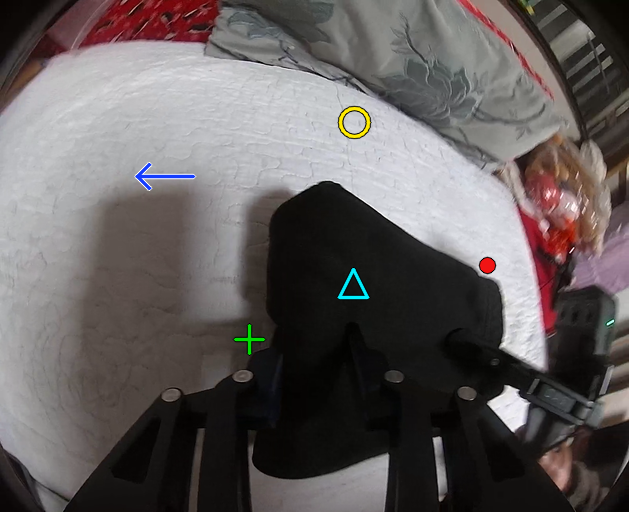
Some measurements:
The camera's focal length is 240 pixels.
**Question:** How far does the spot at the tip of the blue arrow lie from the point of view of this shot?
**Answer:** I'd estimate 128 mm.

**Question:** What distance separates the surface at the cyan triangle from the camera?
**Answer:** Approximately 134 mm.

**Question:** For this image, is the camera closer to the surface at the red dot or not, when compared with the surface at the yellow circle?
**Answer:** no

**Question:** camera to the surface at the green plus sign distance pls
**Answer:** The camera is 131 mm from the surface at the green plus sign.

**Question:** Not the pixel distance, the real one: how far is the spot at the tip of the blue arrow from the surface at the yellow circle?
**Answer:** Just about 232 mm.

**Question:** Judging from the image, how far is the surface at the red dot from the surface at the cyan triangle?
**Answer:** Around 264 mm.

